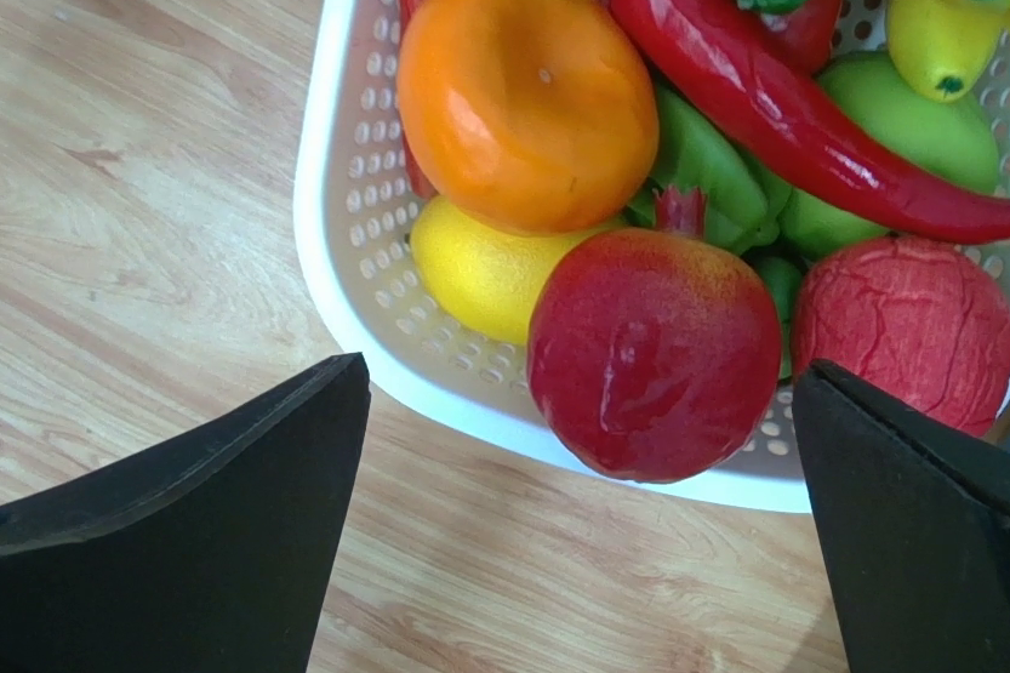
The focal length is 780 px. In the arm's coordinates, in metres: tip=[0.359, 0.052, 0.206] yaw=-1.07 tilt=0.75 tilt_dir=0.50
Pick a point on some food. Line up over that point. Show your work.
Food: pixel (524, 91)
Where the gripper would land: (577, 330)
Error right in the picture ≈ -0.015 m
Error up in the picture ≈ 0.060 m
Picture right, in the arm's axes = (cos(yaw), sin(yaw)) = (cos(-1.07), sin(-1.07)) = (0.480, -0.877)
Picture up, in the arm's axes = (-sin(yaw), cos(yaw)) = (0.877, 0.480)
Move = error right · picture right + error up · picture up = -0.015 · (0.480, -0.877) + 0.060 · (0.877, 0.480) = (0.045, 0.042) m
Target = tip + move = (0.359, 0.052) + (0.045, 0.042) = (0.404, 0.094) m
Length of the move = √(0.045² + 0.042²) = 0.062 m
Lined up before moving (within 0.02 m)? 0.062 ≥ 0.02, so no
